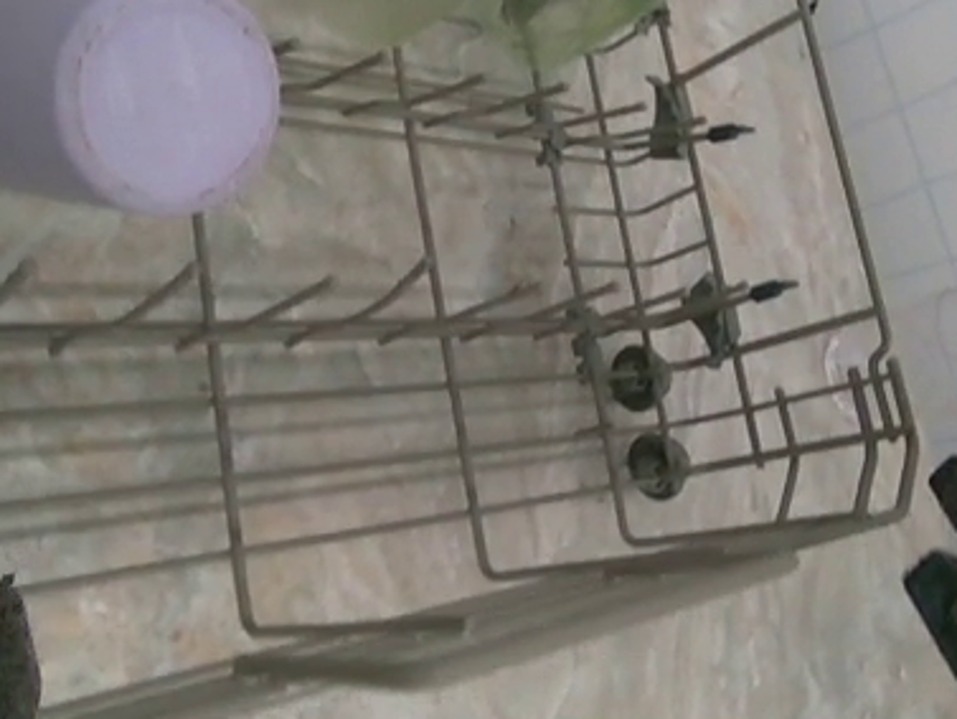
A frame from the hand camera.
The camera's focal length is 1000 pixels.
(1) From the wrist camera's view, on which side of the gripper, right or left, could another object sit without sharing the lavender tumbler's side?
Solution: right
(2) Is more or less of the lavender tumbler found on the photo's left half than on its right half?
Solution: more
